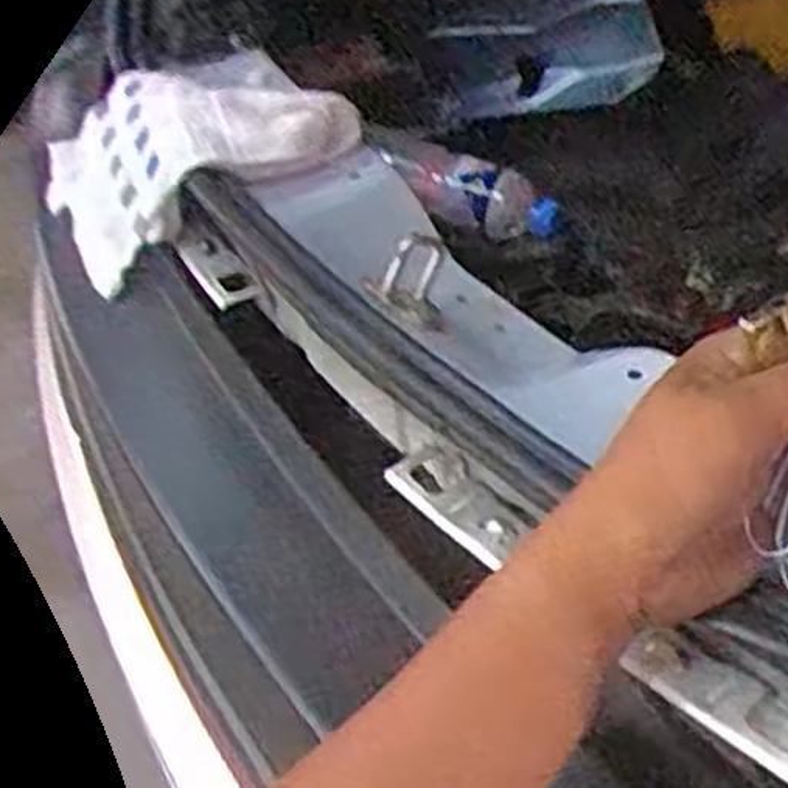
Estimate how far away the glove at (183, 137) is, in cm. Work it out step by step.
Endpoints: (84, 267), (351, 102)
Physical span ≈ 23.3 cm
Apparent span = sqrt((351 - 84)^2 + (267 - 102)^2) = 314 px
Focal length ≈ 1130 px
Distance = focal length * physical span / apparent span = 1130 * 23.3 / 314 = 83.9 cm
